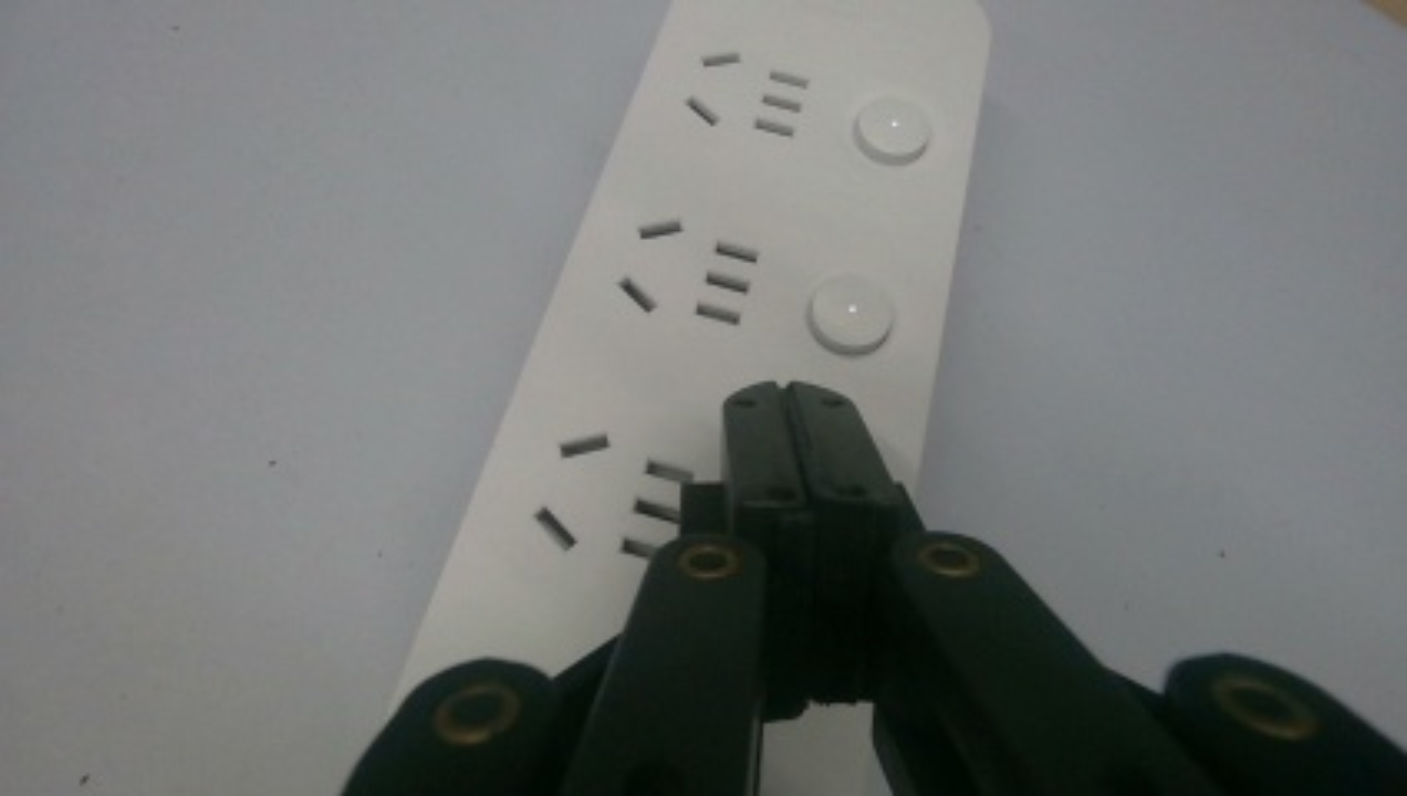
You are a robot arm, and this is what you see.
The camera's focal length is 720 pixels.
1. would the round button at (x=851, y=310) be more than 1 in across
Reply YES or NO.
NO.
